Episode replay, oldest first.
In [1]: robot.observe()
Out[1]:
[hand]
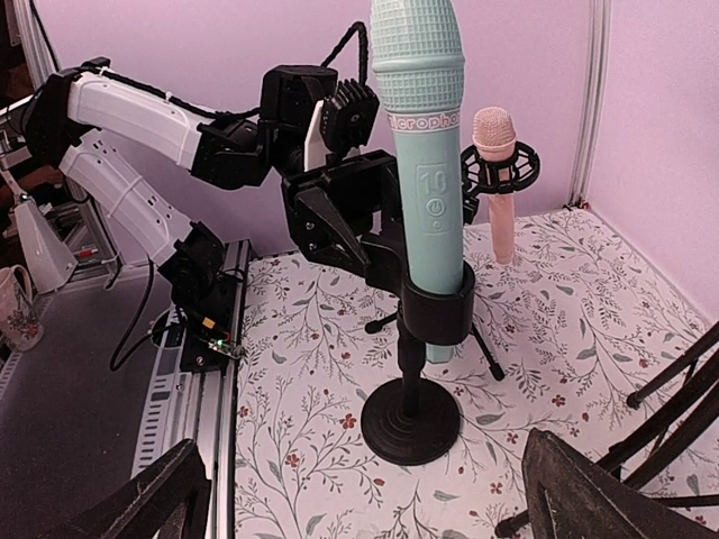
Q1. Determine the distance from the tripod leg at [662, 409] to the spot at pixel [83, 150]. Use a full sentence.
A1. As the crow flies, the tripod leg at [662, 409] to the spot at pixel [83, 150] is 0.60 metres.

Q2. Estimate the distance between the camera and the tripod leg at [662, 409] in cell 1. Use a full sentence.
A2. Along the camera's viewing axis, the tripod leg at [662, 409] in cell 1 is 0.17 metres out.

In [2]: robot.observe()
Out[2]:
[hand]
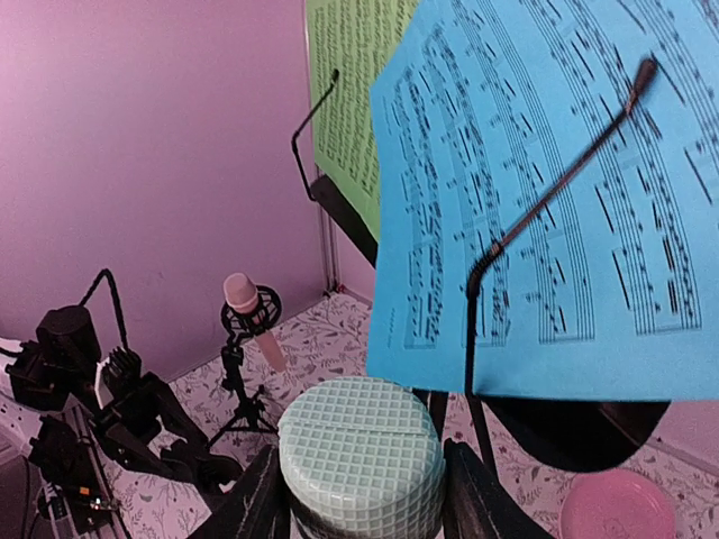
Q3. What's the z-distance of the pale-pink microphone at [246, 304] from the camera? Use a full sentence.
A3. From where the picture was taken, the pale-pink microphone at [246, 304] is about 0.54 metres away.

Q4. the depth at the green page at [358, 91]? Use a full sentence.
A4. The green page at [358, 91] lies at roughly 0.30 metres from the camera.

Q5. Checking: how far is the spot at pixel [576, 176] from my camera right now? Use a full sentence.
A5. The depth of the spot at pixel [576, 176] is 0.12 metres.

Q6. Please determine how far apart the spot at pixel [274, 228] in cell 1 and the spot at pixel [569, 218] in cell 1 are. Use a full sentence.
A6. The spot at pixel [274, 228] in cell 1 and the spot at pixel [569, 218] in cell 1 are 0.59 metres apart.

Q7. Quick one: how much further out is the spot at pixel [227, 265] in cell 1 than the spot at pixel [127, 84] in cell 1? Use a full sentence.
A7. The front-to-back separation from the spot at pixel [127, 84] in cell 1 back to the spot at pixel [227, 265] in cell 1 is 0.33 metres.

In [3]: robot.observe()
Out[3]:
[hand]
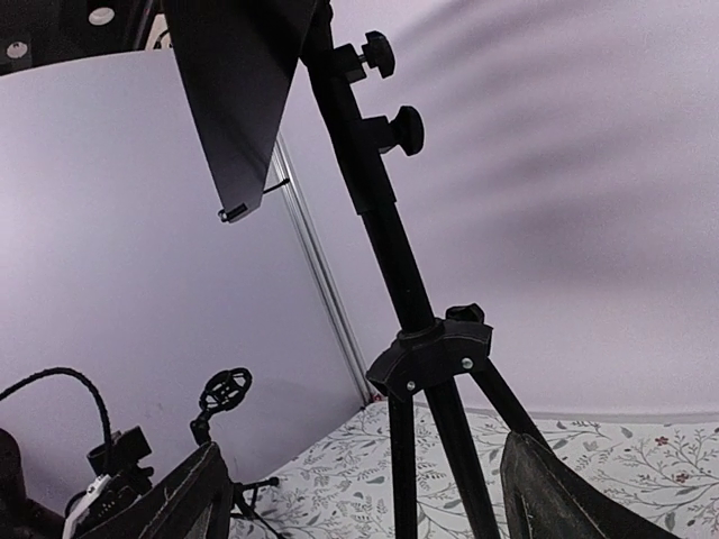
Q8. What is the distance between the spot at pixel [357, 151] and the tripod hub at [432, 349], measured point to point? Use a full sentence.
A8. The 3D distance between the spot at pixel [357, 151] and the tripod hub at [432, 349] comes to 0.11 metres.

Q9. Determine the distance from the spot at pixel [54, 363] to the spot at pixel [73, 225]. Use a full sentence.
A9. The distance separating the spot at pixel [54, 363] and the spot at pixel [73, 225] is roughly 0.25 metres.

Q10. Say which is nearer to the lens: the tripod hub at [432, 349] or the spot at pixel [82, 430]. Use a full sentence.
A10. For the tripod hub at [432, 349] versus the spot at pixel [82, 430], closer to the camera is the tripod hub at [432, 349].

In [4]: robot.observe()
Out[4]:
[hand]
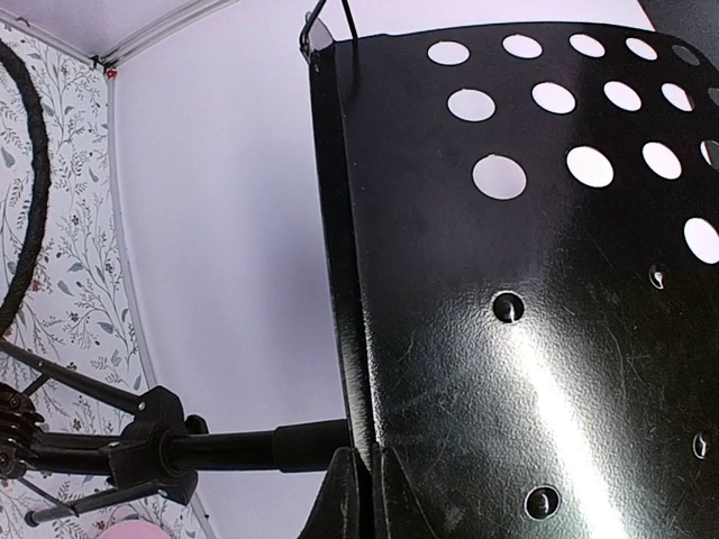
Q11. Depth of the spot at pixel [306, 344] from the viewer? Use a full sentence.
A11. Along the camera's viewing axis, the spot at pixel [306, 344] is 0.52 metres out.

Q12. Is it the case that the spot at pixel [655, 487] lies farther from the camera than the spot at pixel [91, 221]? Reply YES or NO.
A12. NO

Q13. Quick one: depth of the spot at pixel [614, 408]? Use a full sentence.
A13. Measured from the camera, the spot at pixel [614, 408] is 0.09 metres away.

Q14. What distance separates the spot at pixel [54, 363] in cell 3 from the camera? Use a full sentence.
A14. The distance from the camera to the spot at pixel [54, 363] in cell 3 is 0.50 metres.

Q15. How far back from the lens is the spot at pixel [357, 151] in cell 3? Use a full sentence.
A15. The z-distance from the camera to the spot at pixel [357, 151] in cell 3 is 0.19 metres.

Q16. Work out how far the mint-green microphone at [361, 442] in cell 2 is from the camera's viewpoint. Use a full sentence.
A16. The distance between the lens and the mint-green microphone at [361, 442] in cell 2 is 0.08 metres.

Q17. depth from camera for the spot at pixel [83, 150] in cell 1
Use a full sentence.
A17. The distance between the lens and the spot at pixel [83, 150] in cell 1 is 0.37 metres.

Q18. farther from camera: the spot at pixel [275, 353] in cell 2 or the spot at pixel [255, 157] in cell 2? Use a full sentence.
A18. For the spot at pixel [275, 353] in cell 2 versus the spot at pixel [255, 157] in cell 2, the deeper object is the spot at pixel [255, 157] in cell 2.

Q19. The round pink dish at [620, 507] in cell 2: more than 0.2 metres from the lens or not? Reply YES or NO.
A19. YES

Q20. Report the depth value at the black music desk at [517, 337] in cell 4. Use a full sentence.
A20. The black music desk at [517, 337] in cell 4 appears at a camera distance of 0.11 metres.

